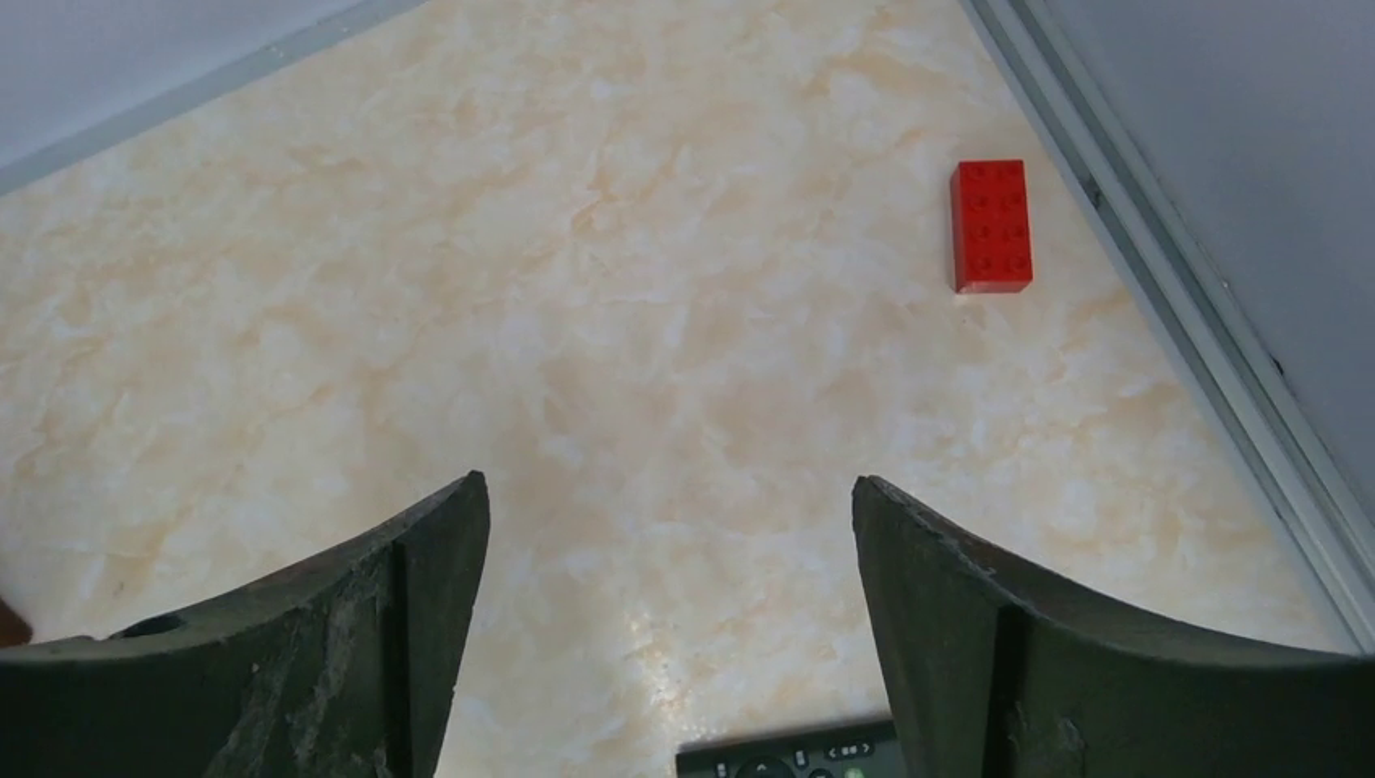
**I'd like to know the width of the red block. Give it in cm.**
roughly 3.5 cm

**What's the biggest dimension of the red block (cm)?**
roughly 6.6 cm

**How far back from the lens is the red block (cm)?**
roughly 34.8 cm

